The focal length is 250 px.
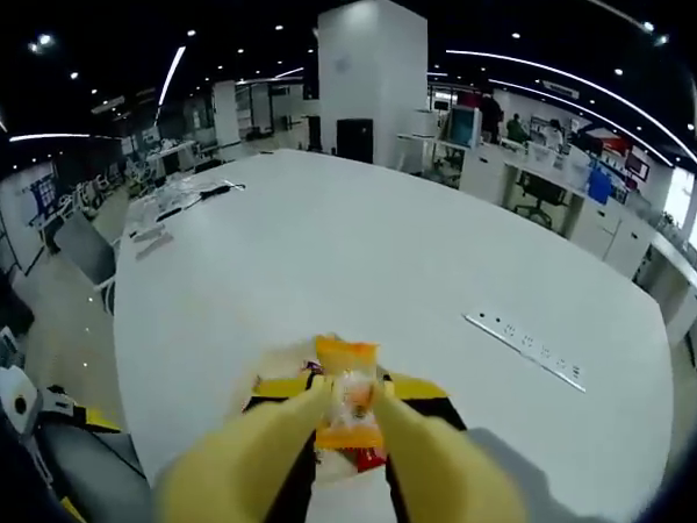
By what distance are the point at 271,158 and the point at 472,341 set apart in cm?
148.9

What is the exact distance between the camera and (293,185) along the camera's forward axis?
3.054 ft

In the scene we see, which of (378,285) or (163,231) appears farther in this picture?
(163,231)

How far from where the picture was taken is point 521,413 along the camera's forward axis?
231mm

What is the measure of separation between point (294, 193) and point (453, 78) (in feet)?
21.30

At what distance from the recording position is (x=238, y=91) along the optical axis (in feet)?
14.80

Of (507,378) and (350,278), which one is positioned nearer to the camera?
(507,378)

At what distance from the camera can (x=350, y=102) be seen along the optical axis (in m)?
2.48

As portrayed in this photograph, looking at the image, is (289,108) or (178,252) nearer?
(178,252)

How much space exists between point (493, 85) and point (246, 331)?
7.03 meters

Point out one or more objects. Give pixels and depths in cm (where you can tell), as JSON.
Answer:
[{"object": "orange wrapped snack", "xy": [347, 396]}, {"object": "white table", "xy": [365, 255], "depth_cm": 53.4}, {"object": "white pillar", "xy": [372, 74], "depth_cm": 209.7}, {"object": "grey socket strip", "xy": [525, 350], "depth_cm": 31.5}]

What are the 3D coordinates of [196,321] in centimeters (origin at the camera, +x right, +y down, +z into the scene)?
(-27.9, 10.7, 37.8)

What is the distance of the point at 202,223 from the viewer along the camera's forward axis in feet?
2.27

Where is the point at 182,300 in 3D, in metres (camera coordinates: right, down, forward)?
(-0.343, 0.077, 0.418)

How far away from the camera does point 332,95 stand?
2.58 m

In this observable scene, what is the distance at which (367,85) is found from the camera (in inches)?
86.99

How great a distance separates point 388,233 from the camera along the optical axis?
24.04 inches

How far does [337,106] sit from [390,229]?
274.7 centimetres
